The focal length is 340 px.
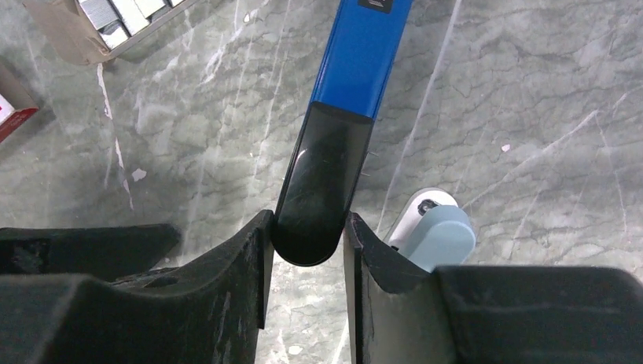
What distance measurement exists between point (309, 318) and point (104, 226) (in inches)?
5.32

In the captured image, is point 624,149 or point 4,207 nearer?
point 624,149

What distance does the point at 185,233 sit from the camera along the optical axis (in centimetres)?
20.1

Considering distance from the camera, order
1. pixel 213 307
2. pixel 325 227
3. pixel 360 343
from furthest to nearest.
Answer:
pixel 325 227 > pixel 360 343 > pixel 213 307

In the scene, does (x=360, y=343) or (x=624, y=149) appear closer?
(x=360, y=343)

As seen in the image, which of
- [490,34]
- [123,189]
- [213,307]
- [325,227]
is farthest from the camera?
[123,189]

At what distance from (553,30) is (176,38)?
189 millimetres

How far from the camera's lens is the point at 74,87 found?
0.186m

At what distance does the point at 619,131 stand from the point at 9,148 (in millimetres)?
334

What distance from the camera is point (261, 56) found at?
6.89 inches

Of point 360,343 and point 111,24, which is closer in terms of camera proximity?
point 360,343

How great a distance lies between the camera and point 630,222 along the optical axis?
0.181 meters

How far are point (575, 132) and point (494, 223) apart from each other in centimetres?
6.1

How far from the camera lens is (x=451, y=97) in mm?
173

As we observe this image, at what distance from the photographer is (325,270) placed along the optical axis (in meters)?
0.201

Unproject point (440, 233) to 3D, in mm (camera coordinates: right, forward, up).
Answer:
(52, 148, -22)

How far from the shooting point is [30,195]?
7.99 inches

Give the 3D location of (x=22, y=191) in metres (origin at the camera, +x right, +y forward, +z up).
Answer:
(-0.179, 0.203, -0.006)

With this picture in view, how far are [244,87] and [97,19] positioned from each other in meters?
0.077

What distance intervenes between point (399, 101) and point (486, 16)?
0.057 meters

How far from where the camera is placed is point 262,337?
215 millimetres

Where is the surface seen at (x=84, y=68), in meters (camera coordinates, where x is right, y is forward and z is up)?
(-0.128, 0.183, 0.061)

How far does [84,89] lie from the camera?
0.186m
